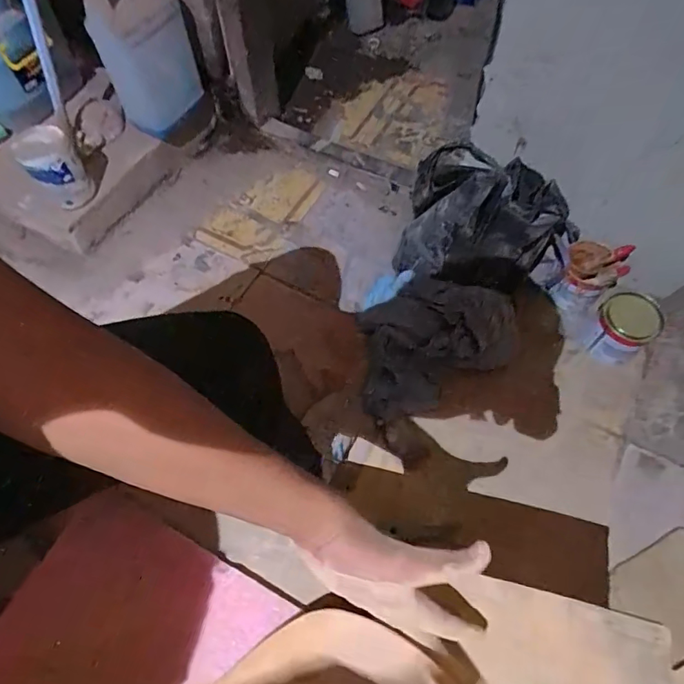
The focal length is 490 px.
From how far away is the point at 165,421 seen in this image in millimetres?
303

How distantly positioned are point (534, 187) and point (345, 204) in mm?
517

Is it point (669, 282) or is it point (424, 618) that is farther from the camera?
point (669, 282)

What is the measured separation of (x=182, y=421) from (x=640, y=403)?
36.07 inches

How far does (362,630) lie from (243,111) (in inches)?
47.71

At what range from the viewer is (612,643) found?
406 mm

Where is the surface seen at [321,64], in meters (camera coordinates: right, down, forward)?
(-0.056, -0.757, 1.345)

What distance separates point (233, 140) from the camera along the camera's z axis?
4.193 ft

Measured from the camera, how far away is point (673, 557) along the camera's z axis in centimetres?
79.5

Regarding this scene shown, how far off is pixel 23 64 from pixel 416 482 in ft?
3.824

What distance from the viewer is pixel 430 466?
0.896 metres

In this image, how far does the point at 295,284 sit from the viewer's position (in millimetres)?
1083

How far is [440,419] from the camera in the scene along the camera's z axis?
0.927 m

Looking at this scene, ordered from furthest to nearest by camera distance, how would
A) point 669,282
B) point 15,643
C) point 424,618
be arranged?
point 669,282 > point 15,643 > point 424,618

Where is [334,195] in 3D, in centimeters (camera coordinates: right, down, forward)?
(-1.9, -36.9, 123.8)

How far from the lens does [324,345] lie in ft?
3.319

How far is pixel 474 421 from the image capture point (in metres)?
0.927

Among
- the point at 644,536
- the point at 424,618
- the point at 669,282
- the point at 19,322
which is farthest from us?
the point at 669,282

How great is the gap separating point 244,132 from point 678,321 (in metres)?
1.093

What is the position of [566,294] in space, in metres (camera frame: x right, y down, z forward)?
(0.453, -0.096, 0.992)

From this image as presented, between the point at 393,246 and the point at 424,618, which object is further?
the point at 393,246

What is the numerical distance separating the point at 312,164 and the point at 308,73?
31.6 cm

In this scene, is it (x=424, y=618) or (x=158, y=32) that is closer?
(x=424, y=618)
